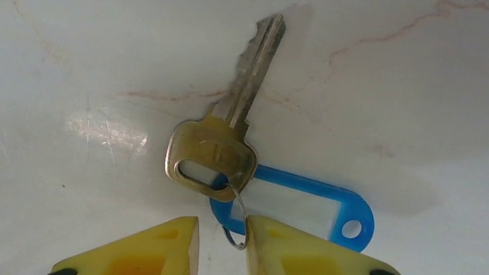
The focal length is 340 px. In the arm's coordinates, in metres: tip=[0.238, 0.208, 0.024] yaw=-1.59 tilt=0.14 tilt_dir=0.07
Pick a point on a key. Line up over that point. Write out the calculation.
Key: at (211, 142)
Where the gripper would land: (223, 210)
Gap right in the image ≈ -0.003 m
Gap up in the image ≈ 0.024 m
Image right, in the arm's axes = (cos(yaw), sin(yaw)) = (cos(-1.59), sin(-1.59)) = (-0.019, -1.000)
Image up, in the arm's axes = (-sin(yaw), cos(yaw)) = (1.000, -0.019)
Move = gap right × image right + gap up × image up = -0.003 × (-0.019, -1.000) + 0.024 × (1.000, -0.019) = (0.024, 0.003) m
Target = tip + move = (0.238, 0.208) + (0.024, 0.003) = (0.262, 0.211) m
Length of the move = √(0.024² + 0.003²) = 0.024 m
Lined up to begin with (within 0.02 m)? 0.024 ≥ 0.02, so no
